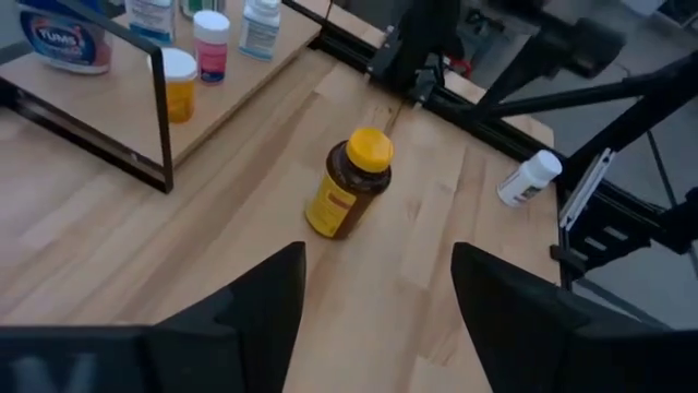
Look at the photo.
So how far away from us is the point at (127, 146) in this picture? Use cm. 35.4 cm.
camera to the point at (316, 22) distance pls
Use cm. 62.0 cm.
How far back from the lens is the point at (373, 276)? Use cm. 42.1 cm.
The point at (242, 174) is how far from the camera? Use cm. 43.9 cm.
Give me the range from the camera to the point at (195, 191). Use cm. 40.3 cm.
